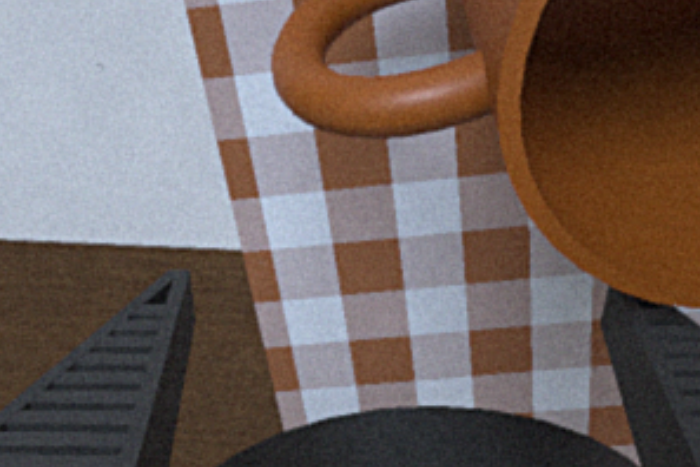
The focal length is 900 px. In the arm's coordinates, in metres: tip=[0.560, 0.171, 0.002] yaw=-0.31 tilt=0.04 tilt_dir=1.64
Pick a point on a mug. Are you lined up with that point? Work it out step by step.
Mug: pixel (687, 17)
Where the gripper would land: (388, 95)
Error right in the picture: about 0.070 m
Error up in the picture: about 0.024 m
Picture right, in the arm's axes = (cos(yaw), sin(yaw)) = (cos(-0.31), sin(-0.31)) = (0.952, -0.305)
Picture up, in the arm's axes = (-sin(yaw), cos(yaw)) = (0.305, 0.952)
Move = error right * picture right + error up * picture up = 0.070 * (0.952, -0.305) + 0.024 * (0.305, 0.952) = (0.074, 0.001) m
Target = tip + move = (0.560, 0.171) + (0.074, 0.001) = (0.634, 0.172) m
Length of the move = sqrt(0.074^2 + 0.001^2) = 0.074 m
Lined up (within 0.02 m)? 0.074 >= 0.02, so no
